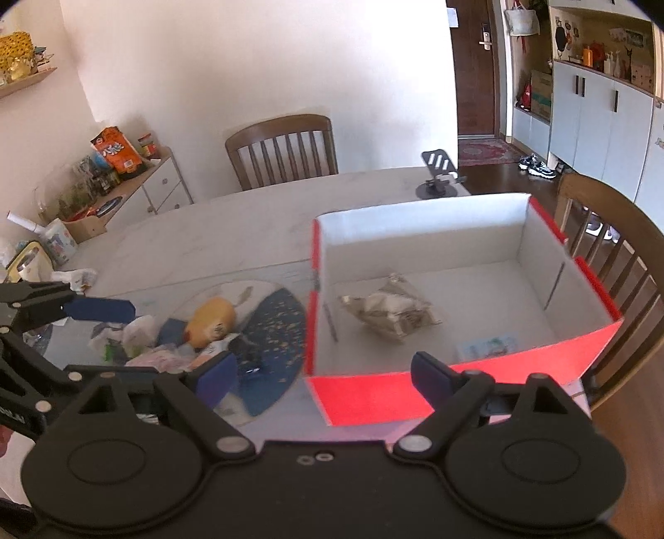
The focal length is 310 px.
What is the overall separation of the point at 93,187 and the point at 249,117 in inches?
28.49

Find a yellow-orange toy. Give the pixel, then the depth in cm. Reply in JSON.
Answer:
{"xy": [212, 321], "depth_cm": 35.6}

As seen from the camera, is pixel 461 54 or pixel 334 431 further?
pixel 461 54

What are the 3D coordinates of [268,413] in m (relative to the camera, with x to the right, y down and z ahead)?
(-0.061, 0.137, 0.302)

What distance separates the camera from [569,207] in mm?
554

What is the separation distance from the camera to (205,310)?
36.5cm

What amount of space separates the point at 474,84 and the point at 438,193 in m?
2.660

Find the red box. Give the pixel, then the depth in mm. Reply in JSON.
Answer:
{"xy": [373, 401], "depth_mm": 231}

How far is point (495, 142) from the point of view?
2446 millimetres

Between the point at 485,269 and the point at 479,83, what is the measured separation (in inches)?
113.36

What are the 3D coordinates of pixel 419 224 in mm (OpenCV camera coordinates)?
(111, -70, 354)

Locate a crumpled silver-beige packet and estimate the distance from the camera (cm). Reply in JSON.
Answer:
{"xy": [390, 311], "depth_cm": 30.8}

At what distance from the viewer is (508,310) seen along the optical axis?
32.8 centimetres

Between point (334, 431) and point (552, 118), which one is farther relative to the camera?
point (552, 118)

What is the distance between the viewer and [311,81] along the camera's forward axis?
1.032 m

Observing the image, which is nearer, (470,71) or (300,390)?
(300,390)

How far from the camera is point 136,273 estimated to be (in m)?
0.552

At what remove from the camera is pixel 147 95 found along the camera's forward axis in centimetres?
98.8

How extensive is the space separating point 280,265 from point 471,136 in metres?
2.963

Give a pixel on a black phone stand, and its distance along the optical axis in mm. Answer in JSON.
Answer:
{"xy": [438, 180], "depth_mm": 489}

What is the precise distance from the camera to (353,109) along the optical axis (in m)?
1.120
